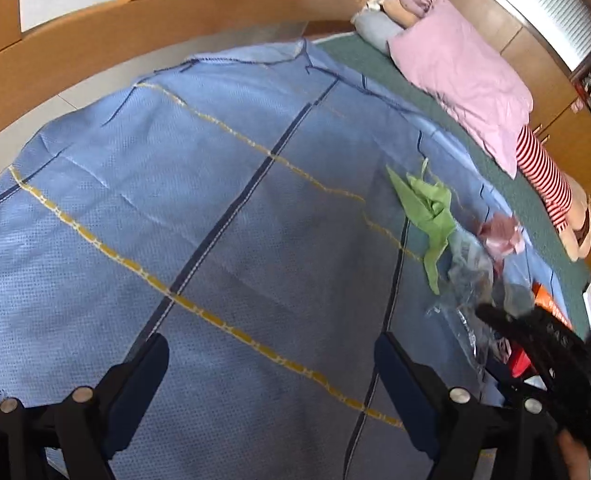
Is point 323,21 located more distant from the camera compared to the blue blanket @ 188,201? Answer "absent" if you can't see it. Yes
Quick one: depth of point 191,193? That's 20.0cm.
